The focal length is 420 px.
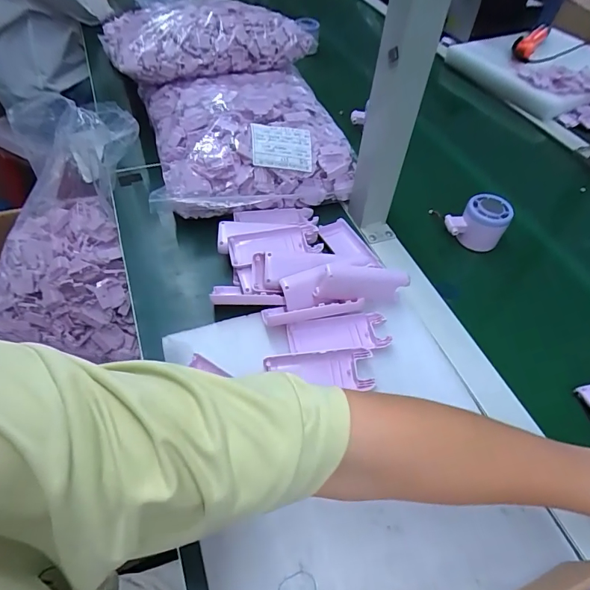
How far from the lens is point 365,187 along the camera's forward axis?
0.553 metres

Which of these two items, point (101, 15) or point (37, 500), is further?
point (101, 15)

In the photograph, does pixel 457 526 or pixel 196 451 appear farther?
pixel 457 526

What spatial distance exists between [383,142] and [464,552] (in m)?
0.427

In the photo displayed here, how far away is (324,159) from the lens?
1.805 ft

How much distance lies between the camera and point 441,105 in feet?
3.414

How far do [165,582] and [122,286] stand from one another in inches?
13.99

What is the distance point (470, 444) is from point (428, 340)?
24.4 cm

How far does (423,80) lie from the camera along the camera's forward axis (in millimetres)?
430

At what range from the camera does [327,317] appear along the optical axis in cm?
43.8

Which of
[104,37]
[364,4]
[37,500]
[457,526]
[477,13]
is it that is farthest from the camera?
[364,4]

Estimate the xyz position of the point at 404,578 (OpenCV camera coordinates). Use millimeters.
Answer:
(83, 215, 317)

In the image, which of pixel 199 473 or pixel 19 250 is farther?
pixel 19 250

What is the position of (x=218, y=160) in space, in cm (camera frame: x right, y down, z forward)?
(-9.1, -15.9, 49.6)

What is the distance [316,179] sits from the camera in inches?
22.06

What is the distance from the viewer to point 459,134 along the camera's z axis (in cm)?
113.2

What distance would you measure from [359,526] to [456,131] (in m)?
1.075

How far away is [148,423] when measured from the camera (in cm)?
19.1

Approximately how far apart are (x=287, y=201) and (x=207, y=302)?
0.179 meters

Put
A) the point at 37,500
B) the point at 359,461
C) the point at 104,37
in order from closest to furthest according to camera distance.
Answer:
the point at 37,500 < the point at 359,461 < the point at 104,37

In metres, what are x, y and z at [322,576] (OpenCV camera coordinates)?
(0.020, 0.212, 0.314)

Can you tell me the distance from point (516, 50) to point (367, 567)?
92.6 centimetres

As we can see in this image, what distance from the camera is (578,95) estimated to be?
74.7 centimetres
